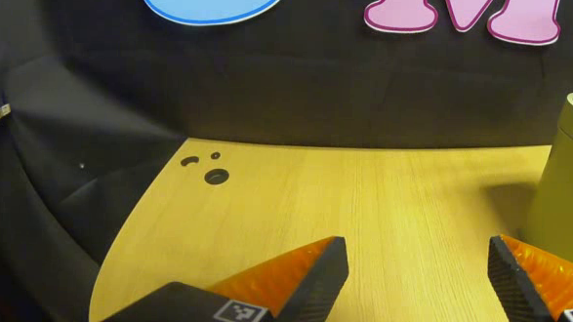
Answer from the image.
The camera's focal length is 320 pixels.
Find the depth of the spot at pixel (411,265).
about 0.413 m
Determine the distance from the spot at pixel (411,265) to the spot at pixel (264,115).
about 0.406 m
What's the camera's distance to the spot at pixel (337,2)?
about 0.409 m
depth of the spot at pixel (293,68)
about 0.516 m
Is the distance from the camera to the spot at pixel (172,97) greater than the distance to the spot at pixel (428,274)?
yes
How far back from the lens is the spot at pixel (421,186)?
about 0.542 m
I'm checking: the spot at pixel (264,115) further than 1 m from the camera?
no
